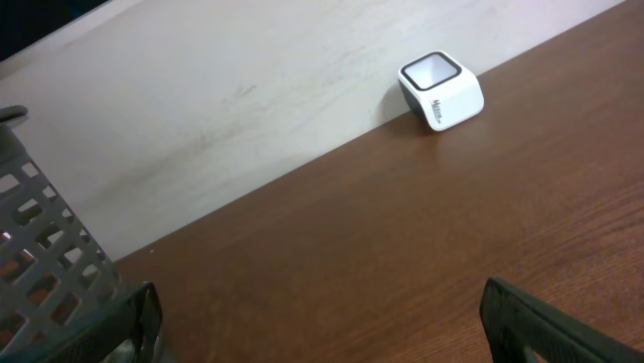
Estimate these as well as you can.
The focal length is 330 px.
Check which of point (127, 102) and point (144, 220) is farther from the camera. Of the pair point (127, 102) and point (144, 220), the one farther out is point (144, 220).
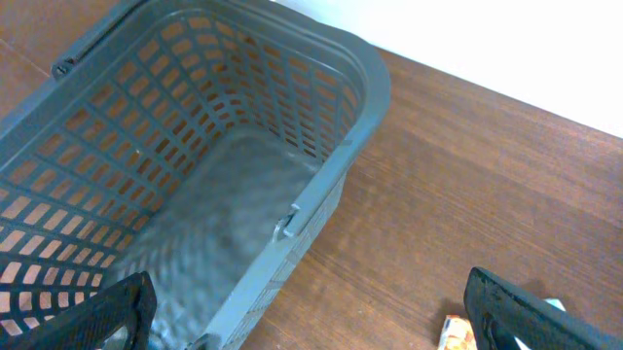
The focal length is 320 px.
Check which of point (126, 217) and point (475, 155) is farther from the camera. Of the pair point (126, 217) and point (475, 155), the one farther out is point (475, 155).
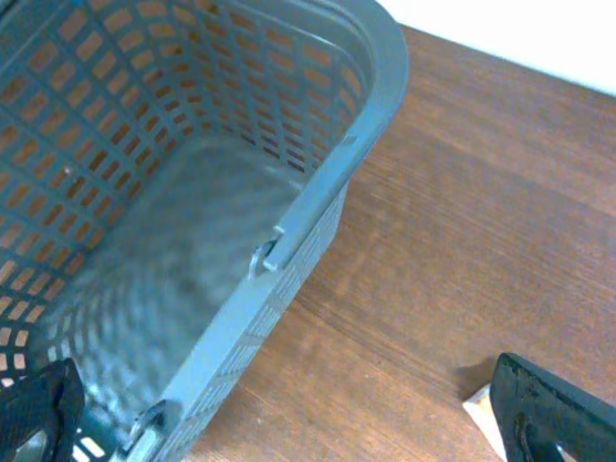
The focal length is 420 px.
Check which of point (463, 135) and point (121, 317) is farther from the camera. Of the pair point (463, 135) and point (121, 317), the one farther out is point (463, 135).
